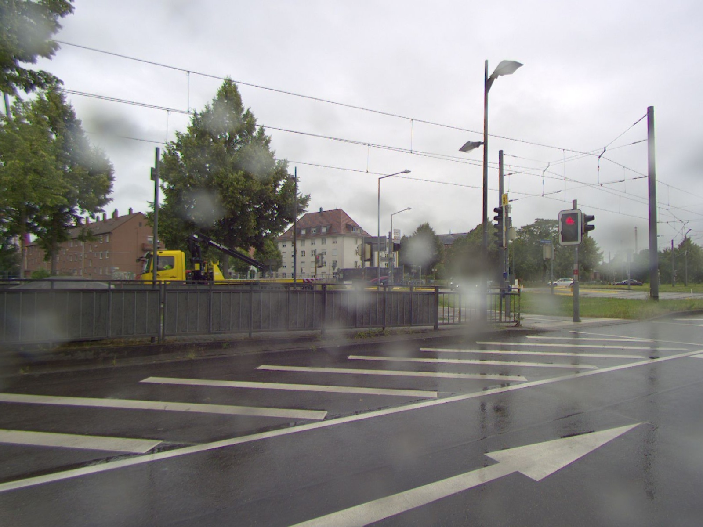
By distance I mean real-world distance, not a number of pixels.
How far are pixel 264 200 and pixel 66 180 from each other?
11.9m

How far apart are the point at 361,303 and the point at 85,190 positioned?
77.3ft

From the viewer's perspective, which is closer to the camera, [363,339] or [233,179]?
[363,339]

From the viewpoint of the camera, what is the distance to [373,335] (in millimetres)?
8514

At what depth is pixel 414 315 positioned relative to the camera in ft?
31.1

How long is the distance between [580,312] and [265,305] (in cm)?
1154

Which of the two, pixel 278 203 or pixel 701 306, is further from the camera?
pixel 278 203

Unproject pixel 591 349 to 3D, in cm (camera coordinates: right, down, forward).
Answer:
(432, 150, 769)

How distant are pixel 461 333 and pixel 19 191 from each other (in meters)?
15.7

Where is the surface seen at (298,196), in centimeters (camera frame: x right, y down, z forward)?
(-390, -474, 3174)

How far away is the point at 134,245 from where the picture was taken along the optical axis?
259 ft

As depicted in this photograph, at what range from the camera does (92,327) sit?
254 inches

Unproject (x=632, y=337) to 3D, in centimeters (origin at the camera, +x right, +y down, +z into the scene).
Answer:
(605, 154, 917)

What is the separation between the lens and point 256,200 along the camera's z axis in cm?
3312

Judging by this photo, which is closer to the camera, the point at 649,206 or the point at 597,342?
the point at 597,342

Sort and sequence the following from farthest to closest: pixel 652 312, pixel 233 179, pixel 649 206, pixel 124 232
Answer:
pixel 124 232 → pixel 233 179 → pixel 649 206 → pixel 652 312

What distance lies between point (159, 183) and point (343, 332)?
1103 inches

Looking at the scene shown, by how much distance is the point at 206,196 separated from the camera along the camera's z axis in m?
29.0

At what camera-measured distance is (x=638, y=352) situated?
7.53 metres

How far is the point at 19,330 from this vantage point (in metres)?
6.06

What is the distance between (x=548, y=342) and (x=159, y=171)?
27.8m

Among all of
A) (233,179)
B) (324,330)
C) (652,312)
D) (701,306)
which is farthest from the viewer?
(233,179)

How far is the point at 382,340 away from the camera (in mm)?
8236
